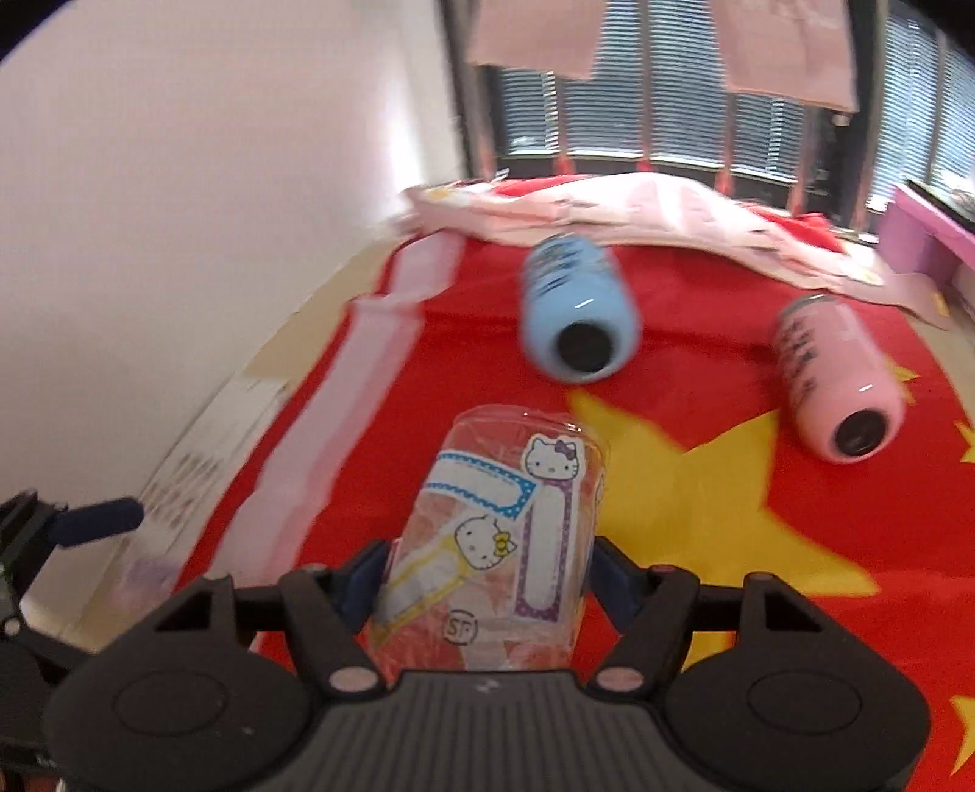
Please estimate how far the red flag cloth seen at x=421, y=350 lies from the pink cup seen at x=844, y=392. approximately 32.3 centimetres
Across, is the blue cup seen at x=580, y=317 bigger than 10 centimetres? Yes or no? no
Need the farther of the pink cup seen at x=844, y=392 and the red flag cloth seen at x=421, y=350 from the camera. the red flag cloth
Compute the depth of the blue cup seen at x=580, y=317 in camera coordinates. approximately 27.9 centimetres
